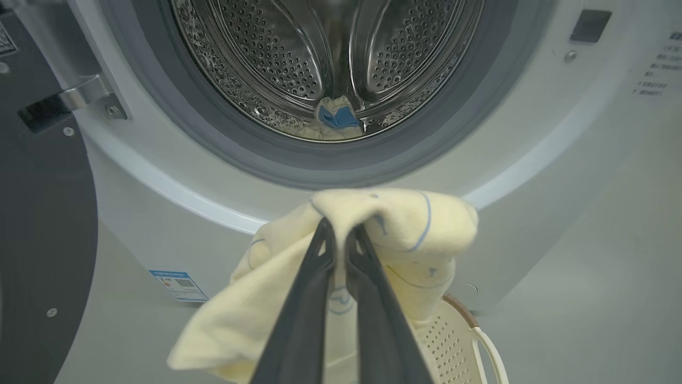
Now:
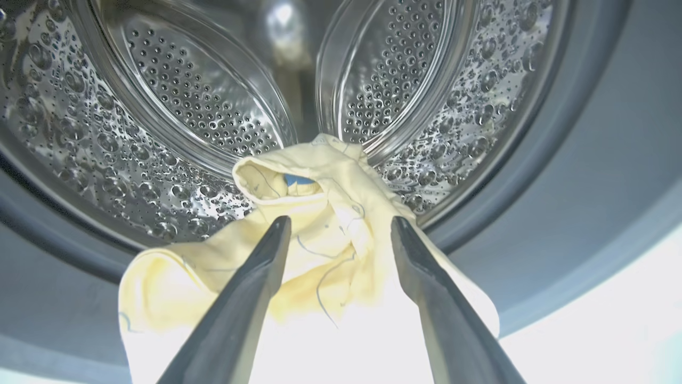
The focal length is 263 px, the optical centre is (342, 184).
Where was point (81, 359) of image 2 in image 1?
[208, 124]
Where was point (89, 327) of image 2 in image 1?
[209, 116]
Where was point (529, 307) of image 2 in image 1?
[450, 124]
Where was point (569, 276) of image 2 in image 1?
[470, 98]
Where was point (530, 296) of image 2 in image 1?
[451, 116]
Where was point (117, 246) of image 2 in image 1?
[217, 92]
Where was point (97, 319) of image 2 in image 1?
[212, 115]
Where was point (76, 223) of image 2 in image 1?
[199, 70]
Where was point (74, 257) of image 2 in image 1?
[199, 86]
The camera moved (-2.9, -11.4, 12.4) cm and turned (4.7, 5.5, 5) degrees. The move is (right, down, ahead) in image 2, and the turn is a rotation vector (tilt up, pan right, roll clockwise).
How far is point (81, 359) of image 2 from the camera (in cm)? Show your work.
Match in image 1: (208, 124)
Lens distortion: too large to triangulate
Estimated depth ≈ 12.3 cm
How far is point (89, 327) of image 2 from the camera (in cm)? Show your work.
Match in image 1: (209, 116)
Lens distortion: too large to triangulate
Estimated depth ≈ 13.6 cm
